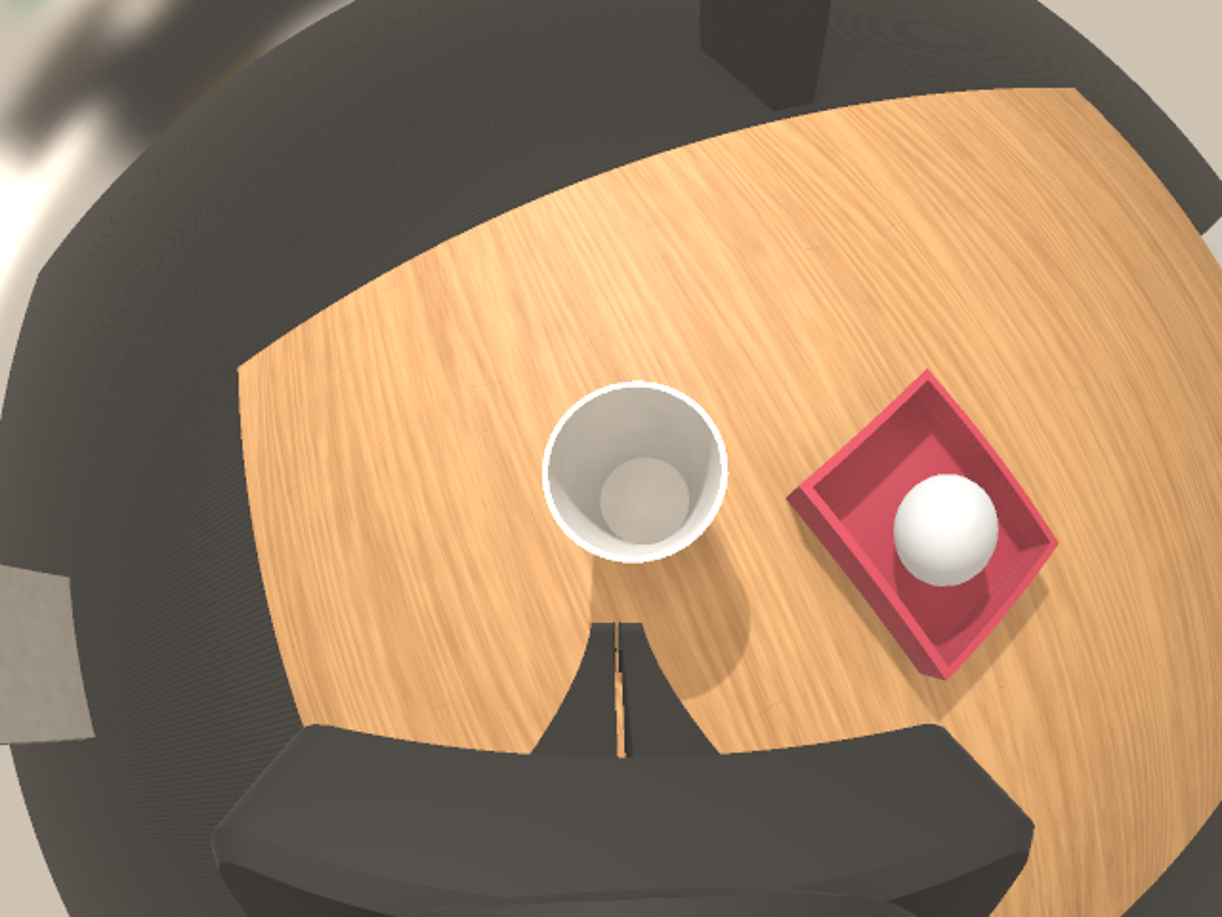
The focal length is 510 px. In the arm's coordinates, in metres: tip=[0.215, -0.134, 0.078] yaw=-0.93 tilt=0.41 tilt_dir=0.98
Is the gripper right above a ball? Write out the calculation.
Ball: at (946, 530)
Spot straight below the gripper: (646, 613)
Gap right in the picture ≈ 0.167 m
Gap up in the picture ≈ 0.038 m
Picture right, in the arm's axes = (cos(yaw), sin(yaw)) = (cos(-0.93), sin(-0.93)) = (0.598, -0.802)
Picture up, in the arm's axes = (-sin(yaw), cos(yaw)) = (0.802, 0.598)
Move = gap right × picture right + gap up × picture up = 0.167 × (0.598, -0.802) + 0.038 × (0.802, 0.598) = (0.130, -0.111) m
Target = tip + move = (0.215, -0.134) + (0.130, -0.111) = (0.345, -0.245) m
Distance to move = √(0.130² + (-0.111)²) = 0.171 m
Lined up (within 0.02 m)? 0.171 ≥ 0.02, so no
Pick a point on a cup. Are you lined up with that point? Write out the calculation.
Cup: at (634, 472)
Spot straight below the gripper: (646, 613)
Gap right in the picture ≈ -0.006 m
Gap up in the picture ≈ 0.088 m
Picture right, in the arm's axes = (cos(yaw), sin(yaw)) = (cos(-0.93), sin(-0.93)) = (0.598, -0.802)
Picture up, in the arm's axes = (-sin(yaw), cos(yaw)) = (0.802, 0.598)
Move = gap right × picture right + gap up × picture up = -0.006 × (0.598, -0.802) + 0.088 × (0.802, 0.598) = (0.067, 0.057) m
Target = tip + move = (0.215, -0.134) + (0.067, 0.057) = (0.282, -0.077) m
Distance to move = √(0.067² + 0.057²) = 0.088 m
Lined up (within 0.02 m)? 0.088 ≥ 0.02, so no
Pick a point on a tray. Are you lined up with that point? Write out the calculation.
Tray: at (871, 509)
Spot straight below the gripper: (646, 613)
Gap right in the picture ≈ 0.147 m
Gap up in the picture ≈ 0.061 m
Picture right, in the arm's axes = (cos(yaw), sin(yaw)) = (cos(-0.93), sin(-0.93)) = (0.598, -0.802)
Picture up, in the arm's axes = (-sin(yaw), cos(yaw)) = (0.802, 0.598)
Move = gap right × picture right + gap up × picture up = 0.147 × (0.598, -0.802) + 0.061 × (0.802, 0.598) = (0.137, -0.081) m
Target = tip + move = (0.215, -0.134) + (0.137, -0.081) = (0.352, -0.215) m
Distance to move = √(0.137² + (-0.081)²) = 0.159 m
Lined up (within 0.02 m)? 0.159 ≥ 0.02, so no
